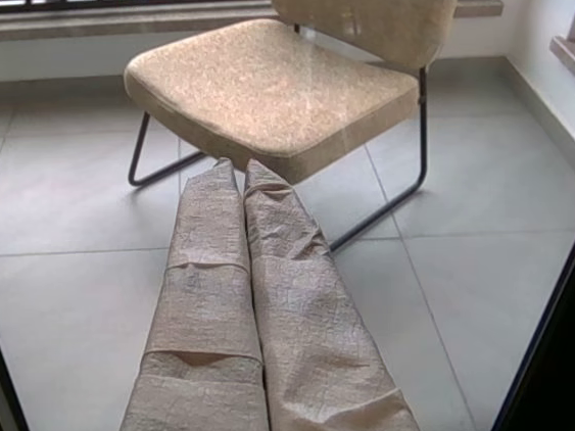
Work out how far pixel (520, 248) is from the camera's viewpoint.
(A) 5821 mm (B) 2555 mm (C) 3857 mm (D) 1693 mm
(D) 1693 mm
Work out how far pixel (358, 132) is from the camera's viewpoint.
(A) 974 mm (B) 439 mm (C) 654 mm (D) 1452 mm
(D) 1452 mm
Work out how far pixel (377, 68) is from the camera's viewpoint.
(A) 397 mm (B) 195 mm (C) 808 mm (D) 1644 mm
(D) 1644 mm
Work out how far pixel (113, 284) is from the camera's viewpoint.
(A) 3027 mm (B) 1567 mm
(B) 1567 mm
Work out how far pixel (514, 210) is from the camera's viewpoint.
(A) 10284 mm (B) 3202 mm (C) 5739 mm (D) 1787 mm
(D) 1787 mm
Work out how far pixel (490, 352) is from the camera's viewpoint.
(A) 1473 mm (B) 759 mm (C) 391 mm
(A) 1473 mm
